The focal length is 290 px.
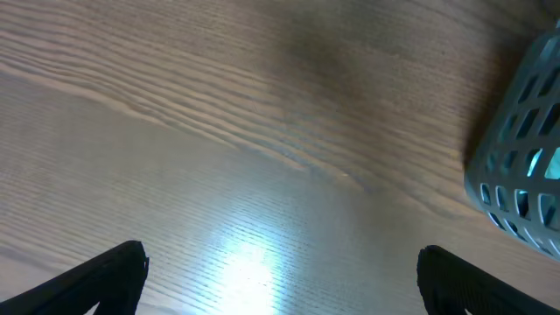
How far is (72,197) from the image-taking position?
0.303m

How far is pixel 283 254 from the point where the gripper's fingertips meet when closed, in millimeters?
212

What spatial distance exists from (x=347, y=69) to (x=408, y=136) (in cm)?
9.3

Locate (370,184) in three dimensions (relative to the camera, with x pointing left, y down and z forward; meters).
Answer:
(-0.091, 0.027, 0.293)

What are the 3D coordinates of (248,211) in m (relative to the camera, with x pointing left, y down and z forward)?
(0.036, 0.055, 0.297)

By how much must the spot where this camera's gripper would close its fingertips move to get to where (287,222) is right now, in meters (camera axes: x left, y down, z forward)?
(-0.006, 0.033, 0.201)

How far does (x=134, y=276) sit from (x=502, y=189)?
0.846 ft

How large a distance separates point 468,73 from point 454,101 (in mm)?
32

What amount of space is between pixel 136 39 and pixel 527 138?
364 mm

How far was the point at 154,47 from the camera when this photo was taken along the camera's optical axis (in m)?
0.297

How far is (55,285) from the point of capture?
0.064 meters

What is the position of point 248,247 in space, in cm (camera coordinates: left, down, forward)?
(3.6, 9.3, 29.8)

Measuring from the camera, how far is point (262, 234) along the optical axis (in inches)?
11.69

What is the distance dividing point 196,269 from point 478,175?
0.293 m

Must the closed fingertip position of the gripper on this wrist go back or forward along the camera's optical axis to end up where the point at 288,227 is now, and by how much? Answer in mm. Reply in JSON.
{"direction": "forward", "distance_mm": 201}

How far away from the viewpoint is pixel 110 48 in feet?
0.980

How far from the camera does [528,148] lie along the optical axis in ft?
0.660

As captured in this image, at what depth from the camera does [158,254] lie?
301 millimetres

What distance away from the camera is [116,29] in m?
0.298

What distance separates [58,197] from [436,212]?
401mm

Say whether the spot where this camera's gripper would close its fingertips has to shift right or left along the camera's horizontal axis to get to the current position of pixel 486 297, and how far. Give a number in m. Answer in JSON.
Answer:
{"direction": "right", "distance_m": 0.046}

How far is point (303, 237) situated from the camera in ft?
0.970
